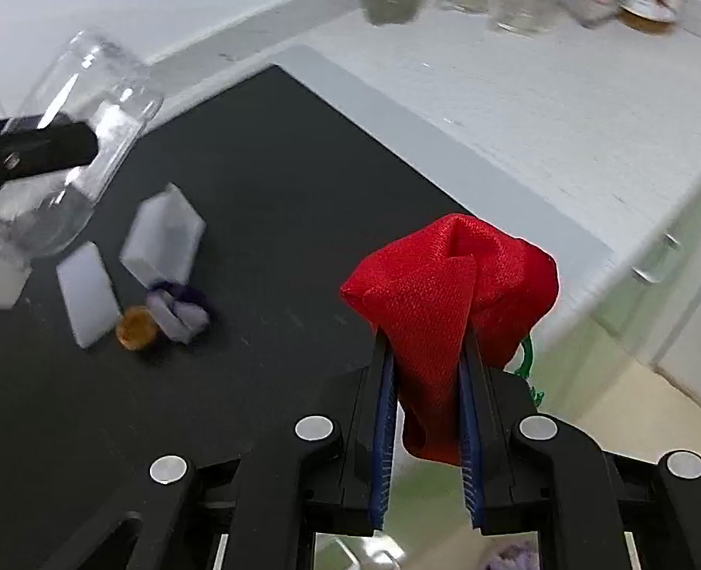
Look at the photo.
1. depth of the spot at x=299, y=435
7.9 cm
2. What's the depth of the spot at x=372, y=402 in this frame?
8.9 cm
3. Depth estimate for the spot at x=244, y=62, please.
59.0 cm
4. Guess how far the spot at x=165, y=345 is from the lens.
34.8 cm
